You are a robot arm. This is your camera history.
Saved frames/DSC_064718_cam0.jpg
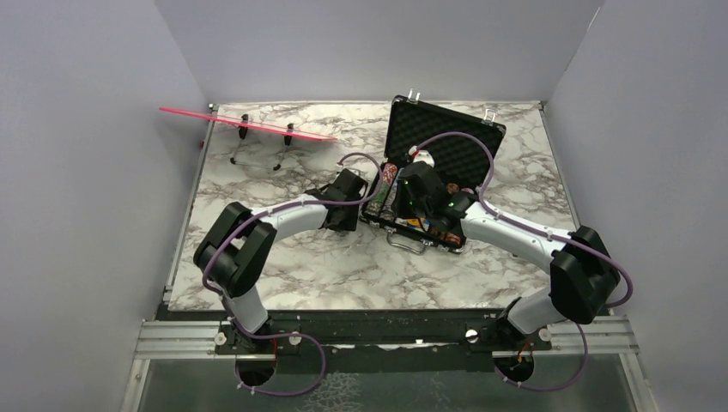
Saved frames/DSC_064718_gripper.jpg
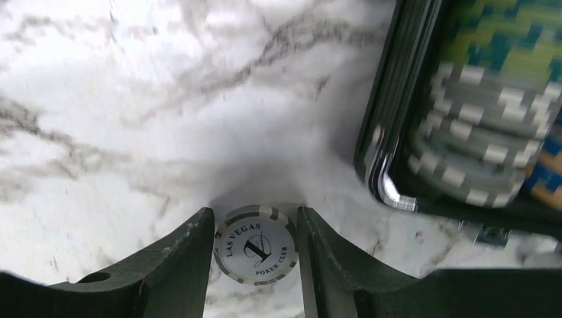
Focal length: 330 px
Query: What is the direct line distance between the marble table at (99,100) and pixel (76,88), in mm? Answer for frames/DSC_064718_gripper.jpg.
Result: 10 millimetres.
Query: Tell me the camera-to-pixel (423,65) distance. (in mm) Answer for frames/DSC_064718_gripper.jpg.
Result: 101 millimetres.
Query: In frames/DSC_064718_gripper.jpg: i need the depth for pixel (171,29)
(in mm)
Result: 127 millimetres.
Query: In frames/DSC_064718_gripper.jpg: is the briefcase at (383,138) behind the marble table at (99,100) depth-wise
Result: No.
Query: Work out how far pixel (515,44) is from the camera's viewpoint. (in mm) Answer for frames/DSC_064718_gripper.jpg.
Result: 90 millimetres.
